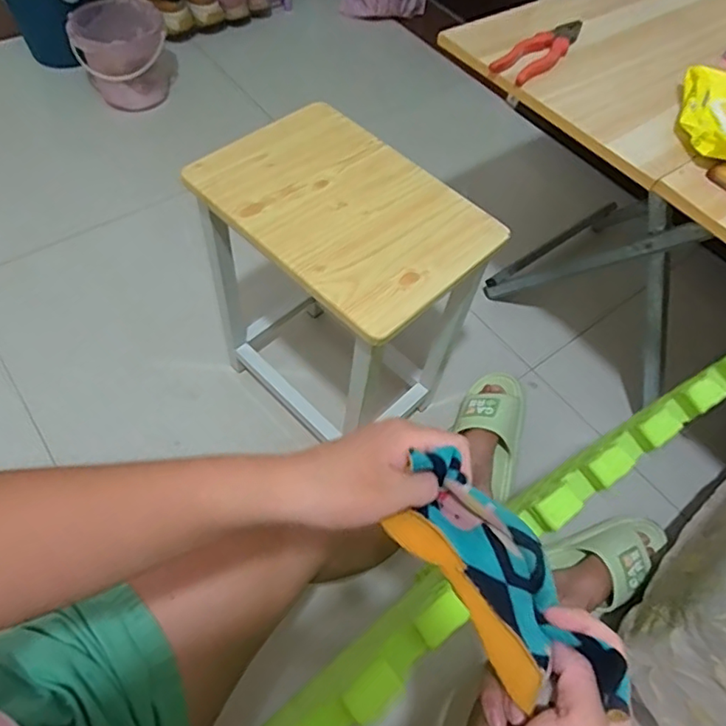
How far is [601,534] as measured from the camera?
864 millimetres

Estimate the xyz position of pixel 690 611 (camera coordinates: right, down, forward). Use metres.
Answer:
(0.358, 0.272, 0.607)

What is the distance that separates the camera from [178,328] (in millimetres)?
1163

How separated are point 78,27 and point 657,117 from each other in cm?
122.9

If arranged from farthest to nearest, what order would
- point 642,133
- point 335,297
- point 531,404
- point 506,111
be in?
point 506,111, point 531,404, point 642,133, point 335,297

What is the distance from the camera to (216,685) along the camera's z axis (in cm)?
48.8

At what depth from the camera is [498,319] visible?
116.4 centimetres

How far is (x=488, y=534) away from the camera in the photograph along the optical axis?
12.12 inches

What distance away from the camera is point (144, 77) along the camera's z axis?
1.33 m

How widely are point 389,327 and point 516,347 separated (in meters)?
0.65

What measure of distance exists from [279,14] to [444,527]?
1842 mm

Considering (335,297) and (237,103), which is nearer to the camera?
(335,297)

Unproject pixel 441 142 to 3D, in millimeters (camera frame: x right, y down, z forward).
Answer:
(252, -708, 1776)

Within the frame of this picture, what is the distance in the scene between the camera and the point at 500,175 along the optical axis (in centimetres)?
145.2

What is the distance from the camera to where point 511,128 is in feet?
5.53

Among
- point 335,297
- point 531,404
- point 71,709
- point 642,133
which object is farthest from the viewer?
point 531,404

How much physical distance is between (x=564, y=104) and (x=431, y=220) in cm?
21.7

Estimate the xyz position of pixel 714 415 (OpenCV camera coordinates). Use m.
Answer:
(0.651, 0.098, 1.026)

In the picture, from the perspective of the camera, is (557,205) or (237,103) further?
(237,103)

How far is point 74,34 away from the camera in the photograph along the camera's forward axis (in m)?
1.27

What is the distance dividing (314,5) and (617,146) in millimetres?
1471

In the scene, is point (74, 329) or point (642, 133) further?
point (74, 329)

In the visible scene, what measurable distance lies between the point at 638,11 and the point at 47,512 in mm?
995
